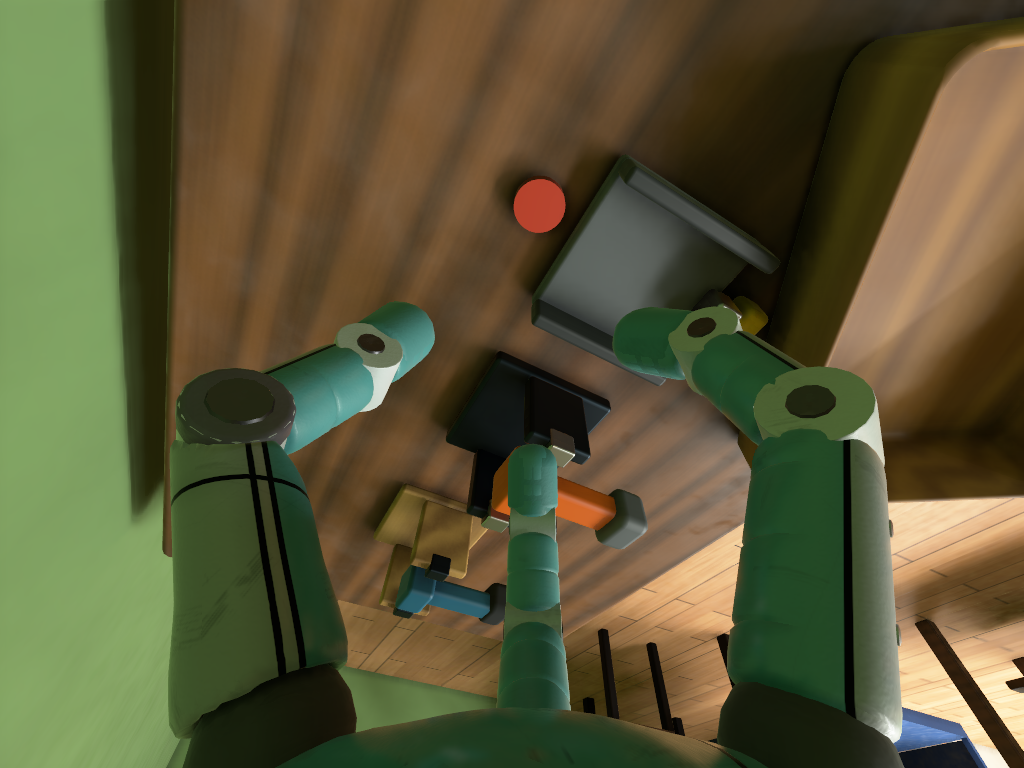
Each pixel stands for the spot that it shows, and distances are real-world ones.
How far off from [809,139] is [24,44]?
0.417 meters

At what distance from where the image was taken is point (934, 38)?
18.3cm

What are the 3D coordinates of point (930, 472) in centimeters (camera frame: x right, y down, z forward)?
(34.3, 7.3, 35.0)

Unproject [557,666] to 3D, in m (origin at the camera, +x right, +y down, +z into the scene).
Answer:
(0.010, 0.065, 0.098)

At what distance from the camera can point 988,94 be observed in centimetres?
22.5

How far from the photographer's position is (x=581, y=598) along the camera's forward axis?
0.602 m

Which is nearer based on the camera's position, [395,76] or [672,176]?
[395,76]

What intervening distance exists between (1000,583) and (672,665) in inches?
69.13

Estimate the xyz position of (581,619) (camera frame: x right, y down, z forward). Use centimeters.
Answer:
(10.5, 35.5, 64.4)

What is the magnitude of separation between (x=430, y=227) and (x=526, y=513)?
220mm

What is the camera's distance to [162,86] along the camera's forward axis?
309mm

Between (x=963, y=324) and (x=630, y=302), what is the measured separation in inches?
9.66

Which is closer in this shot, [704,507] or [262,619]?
[262,619]

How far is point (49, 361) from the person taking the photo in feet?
1.039

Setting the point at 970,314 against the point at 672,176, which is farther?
the point at 970,314

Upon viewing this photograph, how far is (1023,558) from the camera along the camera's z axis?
191.1 cm

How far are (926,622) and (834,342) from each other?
10.373 feet

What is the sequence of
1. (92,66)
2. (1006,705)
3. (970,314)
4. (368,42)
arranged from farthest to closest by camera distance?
(1006,705) > (970,314) > (92,66) > (368,42)

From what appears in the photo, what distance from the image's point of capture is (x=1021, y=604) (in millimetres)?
2168

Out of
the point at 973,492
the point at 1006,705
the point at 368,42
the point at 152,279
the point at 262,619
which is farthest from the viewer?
the point at 1006,705

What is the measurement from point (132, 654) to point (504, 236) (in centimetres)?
111.4

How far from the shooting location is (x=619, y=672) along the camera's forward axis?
2946 millimetres

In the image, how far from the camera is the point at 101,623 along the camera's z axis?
0.621 meters
